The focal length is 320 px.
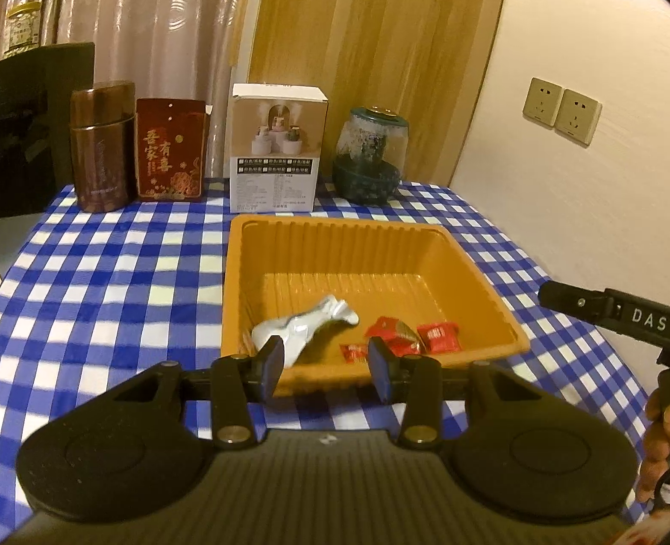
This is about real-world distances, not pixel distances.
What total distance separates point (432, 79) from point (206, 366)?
2.153ft

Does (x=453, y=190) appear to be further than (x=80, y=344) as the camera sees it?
Yes

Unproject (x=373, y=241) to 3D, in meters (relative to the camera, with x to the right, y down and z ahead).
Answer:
(0.048, -0.039, 0.391)

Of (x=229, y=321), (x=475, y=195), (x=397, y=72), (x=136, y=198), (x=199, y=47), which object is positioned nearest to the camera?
(x=229, y=321)

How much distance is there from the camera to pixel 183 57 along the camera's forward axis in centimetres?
97.7

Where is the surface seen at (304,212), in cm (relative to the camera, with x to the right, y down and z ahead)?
(-4.9, -9.7, 50.9)

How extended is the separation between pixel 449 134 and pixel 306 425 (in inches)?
26.77

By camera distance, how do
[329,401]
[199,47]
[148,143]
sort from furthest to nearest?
1. [199,47]
2. [148,143]
3. [329,401]

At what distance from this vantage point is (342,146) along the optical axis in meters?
0.525

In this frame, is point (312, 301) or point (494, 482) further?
point (312, 301)

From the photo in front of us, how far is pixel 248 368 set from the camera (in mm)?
98

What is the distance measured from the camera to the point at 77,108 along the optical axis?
0.291 metres

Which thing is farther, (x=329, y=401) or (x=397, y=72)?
(x=397, y=72)

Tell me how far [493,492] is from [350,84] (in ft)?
2.032

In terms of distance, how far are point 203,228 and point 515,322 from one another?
0.410 meters

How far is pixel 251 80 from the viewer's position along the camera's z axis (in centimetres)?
46.3

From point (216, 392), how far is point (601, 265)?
1.922 ft

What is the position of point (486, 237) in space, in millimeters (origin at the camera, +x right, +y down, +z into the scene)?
(301, -67, 578)

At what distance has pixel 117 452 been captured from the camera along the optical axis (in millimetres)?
45

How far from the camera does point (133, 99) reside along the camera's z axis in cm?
35.4

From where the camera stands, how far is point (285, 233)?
36.0cm

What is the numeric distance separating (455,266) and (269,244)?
0.737 ft

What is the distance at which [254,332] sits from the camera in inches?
10.23
